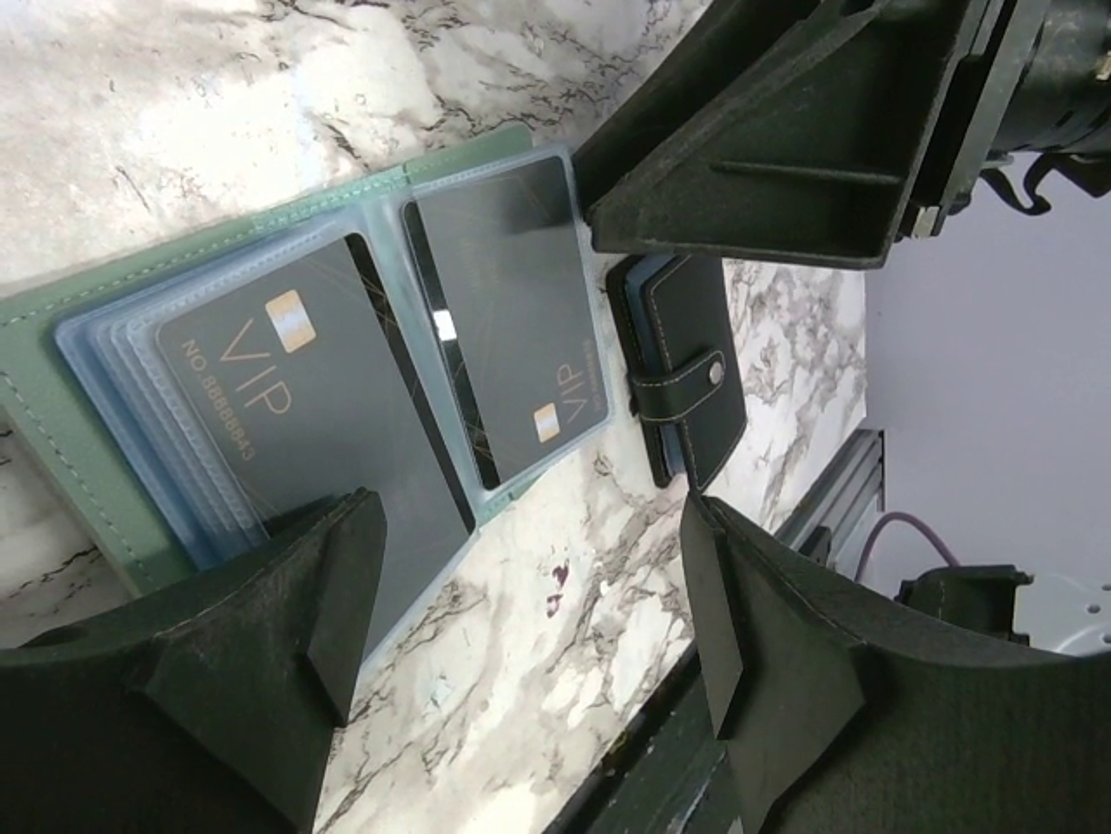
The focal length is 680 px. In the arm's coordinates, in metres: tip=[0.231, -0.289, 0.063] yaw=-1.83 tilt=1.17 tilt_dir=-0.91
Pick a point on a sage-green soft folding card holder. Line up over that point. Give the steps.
Sage-green soft folding card holder: pixel (44, 403)
Going straight down, the gripper lands at: (415, 497)
Gap right in the picture ~ -0.076 m
Gap up in the picture ~ 0.024 m
Picture right, in the arm's axes = (cos(yaw), sin(yaw)) = (cos(-1.83), sin(-1.83)) = (-0.256, -0.967)
Picture up, in the arm's axes = (-sin(yaw), cos(yaw)) = (0.967, -0.256)
Move = gap right * picture right + gap up * picture up = -0.076 * (-0.256, -0.967) + 0.024 * (0.967, -0.256) = (0.043, 0.067) m
Target = tip + move = (0.231, -0.289) + (0.043, 0.067) = (0.274, -0.222) m
Length of the move = sqrt(0.043**2 + 0.067**2) = 0.080 m
Already lined up (within 0.02 m)? 0.080 >= 0.02, so no
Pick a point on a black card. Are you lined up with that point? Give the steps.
Black card: pixel (495, 238)
Going straight down, the gripper lands at: (415, 497)
Gap right in the picture ~ 0.027 m
Gap up in the picture ~ 0.068 m
Picture right, in the arm's axes = (cos(yaw), sin(yaw)) = (cos(-1.83), sin(-1.83)) = (-0.256, -0.967)
Picture up, in the arm's axes = (-sin(yaw), cos(yaw)) = (0.967, -0.256)
Move = gap right * picture right + gap up * picture up = 0.027 * (-0.256, -0.967) + 0.068 * (0.967, -0.256) = (0.059, -0.044) m
Target = tip + move = (0.231, -0.289) + (0.059, -0.044) = (0.290, -0.333) m
Length of the move = sqrt(0.059**2 + (-0.044)**2) = 0.074 m
Lined up (within 0.02 m)? 0.074 >= 0.02, so no
